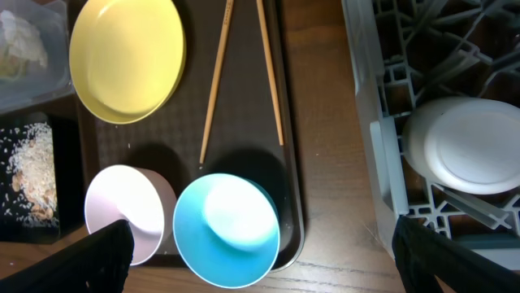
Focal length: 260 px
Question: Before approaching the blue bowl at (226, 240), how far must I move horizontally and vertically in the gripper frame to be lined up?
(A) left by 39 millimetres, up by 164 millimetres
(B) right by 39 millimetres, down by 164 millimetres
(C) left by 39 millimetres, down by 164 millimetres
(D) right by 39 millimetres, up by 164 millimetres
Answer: (C) left by 39 millimetres, down by 164 millimetres

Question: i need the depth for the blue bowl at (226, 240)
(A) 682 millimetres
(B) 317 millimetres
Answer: (B) 317 millimetres

